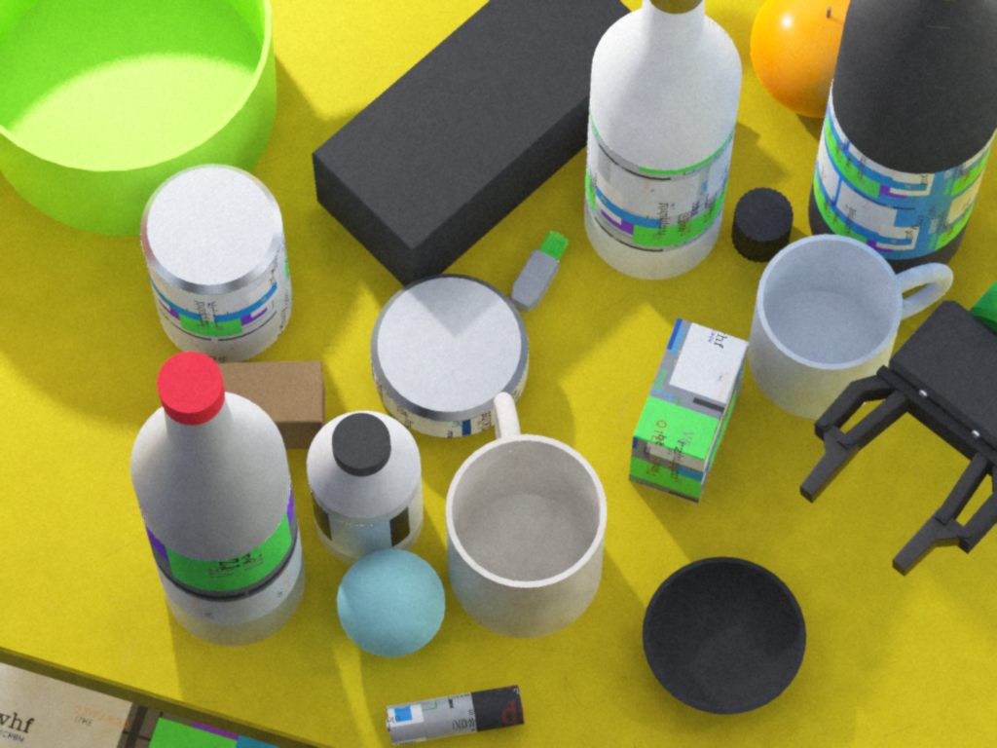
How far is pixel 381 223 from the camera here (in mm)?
1964

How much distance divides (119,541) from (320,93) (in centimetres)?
28.3

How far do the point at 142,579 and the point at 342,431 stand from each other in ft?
0.556

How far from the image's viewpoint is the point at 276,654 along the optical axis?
1.947 m

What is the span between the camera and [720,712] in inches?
75.28

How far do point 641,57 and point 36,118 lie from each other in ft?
1.326

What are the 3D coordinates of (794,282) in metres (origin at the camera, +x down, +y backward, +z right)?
(-0.049, -1.997, 0.161)

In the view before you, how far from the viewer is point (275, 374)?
1.955 m

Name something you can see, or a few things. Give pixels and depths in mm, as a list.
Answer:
- bowl (723, 635): 1946 mm
- box (687, 411): 1917 mm

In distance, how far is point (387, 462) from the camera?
1.872 m

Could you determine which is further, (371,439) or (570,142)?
(570,142)

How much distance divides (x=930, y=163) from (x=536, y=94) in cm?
23.8

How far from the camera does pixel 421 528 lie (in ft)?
6.458

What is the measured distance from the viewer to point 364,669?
1.944m

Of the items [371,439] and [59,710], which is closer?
[371,439]

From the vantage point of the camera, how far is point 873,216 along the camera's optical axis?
193.6 centimetres

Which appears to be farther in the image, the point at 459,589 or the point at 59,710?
the point at 59,710

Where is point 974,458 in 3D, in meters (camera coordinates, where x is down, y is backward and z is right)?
(0.042, -1.834, 0.237)
